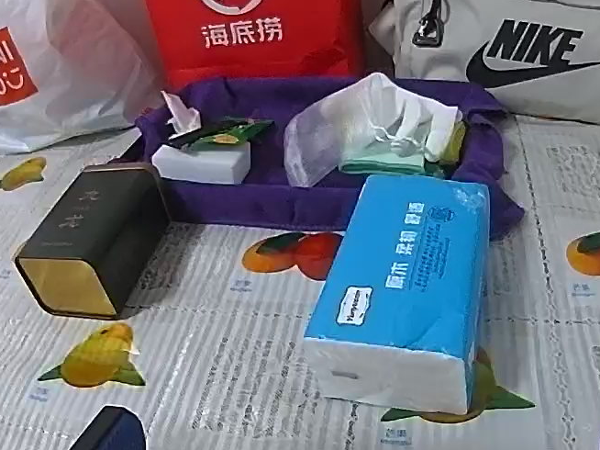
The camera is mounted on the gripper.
**20 cm of clearance, enough for the blue tissue pack? Write 1 for yes and 0 for no.**
1

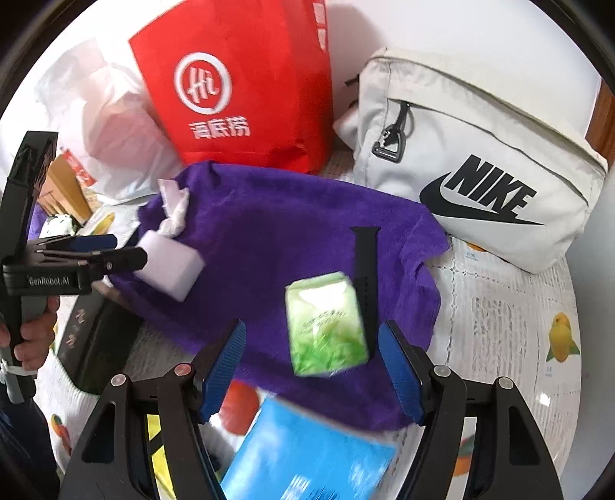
**2.7 cm of clearance, enough for the green pack? Write 1 for yes and 0 for no.**
0

